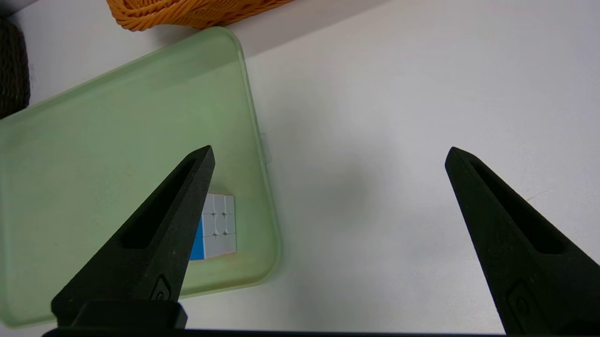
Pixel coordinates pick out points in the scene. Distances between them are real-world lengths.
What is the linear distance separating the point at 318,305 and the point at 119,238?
0.23 m

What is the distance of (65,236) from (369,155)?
0.37 m

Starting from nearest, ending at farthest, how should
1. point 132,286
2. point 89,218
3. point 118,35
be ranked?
point 132,286 < point 89,218 < point 118,35

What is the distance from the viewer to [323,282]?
271 mm

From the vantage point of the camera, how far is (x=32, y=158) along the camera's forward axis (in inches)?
15.50

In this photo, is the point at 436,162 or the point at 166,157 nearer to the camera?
the point at 436,162

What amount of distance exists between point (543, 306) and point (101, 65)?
469 millimetres

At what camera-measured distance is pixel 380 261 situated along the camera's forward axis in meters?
0.26

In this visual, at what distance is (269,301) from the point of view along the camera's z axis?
284 mm

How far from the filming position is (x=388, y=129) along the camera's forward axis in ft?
0.89

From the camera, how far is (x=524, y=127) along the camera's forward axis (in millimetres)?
241

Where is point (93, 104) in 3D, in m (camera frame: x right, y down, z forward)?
(-0.259, -0.082, 0.374)

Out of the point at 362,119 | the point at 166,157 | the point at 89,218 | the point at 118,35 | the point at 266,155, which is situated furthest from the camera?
the point at 118,35

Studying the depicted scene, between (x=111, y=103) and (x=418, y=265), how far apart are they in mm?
382

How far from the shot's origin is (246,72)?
1.043 ft

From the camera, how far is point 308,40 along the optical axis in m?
0.30

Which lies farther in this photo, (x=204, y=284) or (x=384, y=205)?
(x=204, y=284)

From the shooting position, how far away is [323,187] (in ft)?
0.92

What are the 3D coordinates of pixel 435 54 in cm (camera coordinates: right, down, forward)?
(11.8, -10.2, 26.7)

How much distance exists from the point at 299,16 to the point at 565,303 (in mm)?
316

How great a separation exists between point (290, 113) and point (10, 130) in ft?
1.31

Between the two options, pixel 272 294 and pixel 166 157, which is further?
pixel 166 157

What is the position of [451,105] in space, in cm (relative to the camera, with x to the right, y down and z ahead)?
(12.7, -5.6, 25.8)
